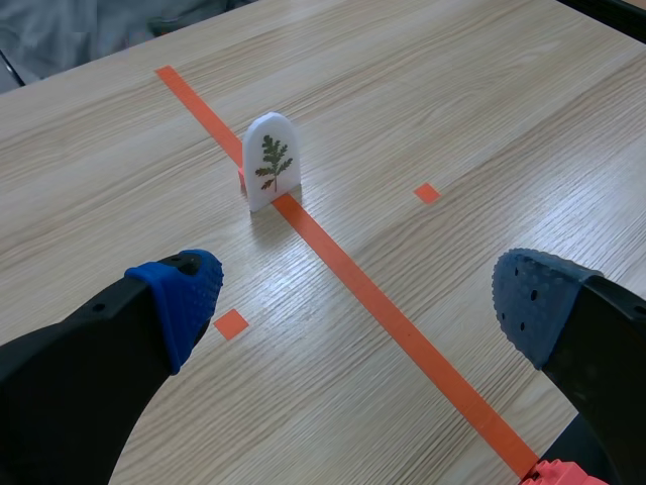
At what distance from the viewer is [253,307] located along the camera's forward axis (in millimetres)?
320

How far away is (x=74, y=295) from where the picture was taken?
32.2cm

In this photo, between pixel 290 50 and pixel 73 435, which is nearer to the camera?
pixel 73 435

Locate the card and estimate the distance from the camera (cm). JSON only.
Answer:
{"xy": [270, 161], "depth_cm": 33.5}

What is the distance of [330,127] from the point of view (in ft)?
1.412

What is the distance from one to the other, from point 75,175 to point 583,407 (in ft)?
1.449

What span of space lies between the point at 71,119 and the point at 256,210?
0.245 meters

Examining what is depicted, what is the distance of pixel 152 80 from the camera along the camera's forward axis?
0.465m

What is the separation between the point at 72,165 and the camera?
0.394 m

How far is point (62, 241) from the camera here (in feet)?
1.140

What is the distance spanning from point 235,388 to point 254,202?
16.1 centimetres

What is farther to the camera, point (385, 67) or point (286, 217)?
point (385, 67)

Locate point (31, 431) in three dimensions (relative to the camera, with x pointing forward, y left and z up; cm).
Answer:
(6.1, 4.5, -2.8)

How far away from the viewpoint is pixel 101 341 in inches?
2.95

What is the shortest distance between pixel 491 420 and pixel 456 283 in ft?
0.357

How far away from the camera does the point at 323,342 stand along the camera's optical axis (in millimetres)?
306

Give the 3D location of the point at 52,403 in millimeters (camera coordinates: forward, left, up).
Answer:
(65, 45, -25)

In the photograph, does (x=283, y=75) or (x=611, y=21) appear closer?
(x=283, y=75)
